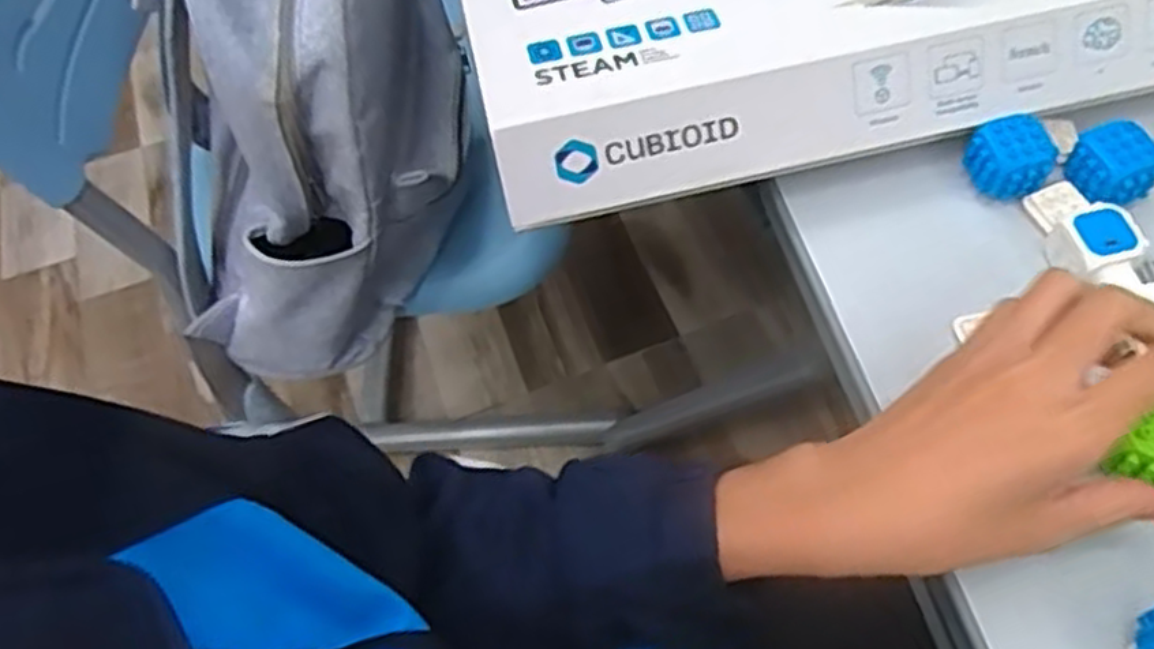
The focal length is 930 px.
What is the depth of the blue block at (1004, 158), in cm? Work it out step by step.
Edges: (961, 158), (1058, 158)
Actual span ≈ 4.9 cm
Span in pixels = 1058 - 961 = 97 px
Distance from the camera = focal length * actual span / span in pixels = 930 * 4.9 / 97 = 47.0 cm
